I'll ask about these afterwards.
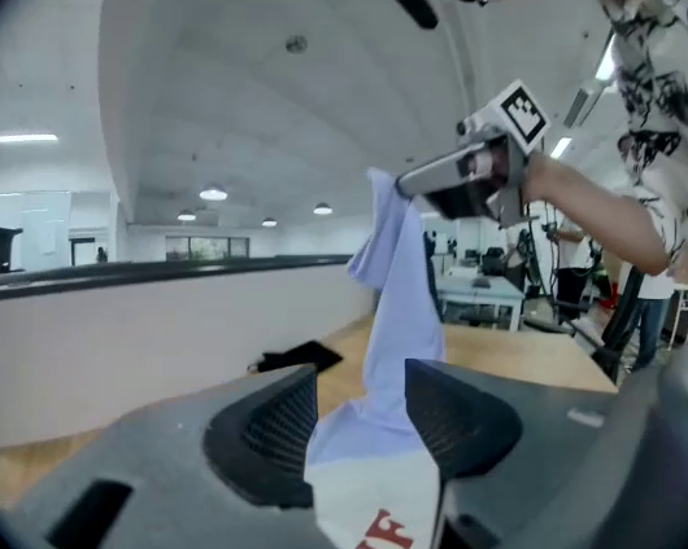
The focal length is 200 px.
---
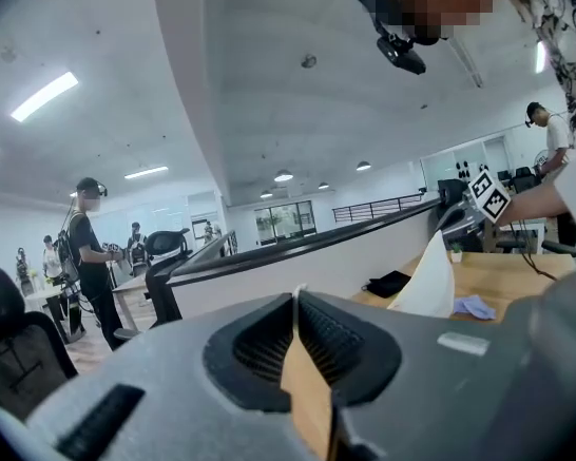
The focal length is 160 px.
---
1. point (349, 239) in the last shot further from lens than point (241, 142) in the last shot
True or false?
False
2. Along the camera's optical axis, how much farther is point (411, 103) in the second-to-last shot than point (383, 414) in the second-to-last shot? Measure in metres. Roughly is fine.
Point (411, 103) in the second-to-last shot sits deeper in the scene than point (383, 414) in the second-to-last shot, by 2.3 metres.
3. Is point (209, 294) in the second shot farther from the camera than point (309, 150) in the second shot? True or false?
False
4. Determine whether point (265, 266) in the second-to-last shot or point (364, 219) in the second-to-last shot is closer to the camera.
Comparing how far point (265, 266) in the second-to-last shot and point (364, 219) in the second-to-last shot are from the camera, the nearer is point (265, 266) in the second-to-last shot.
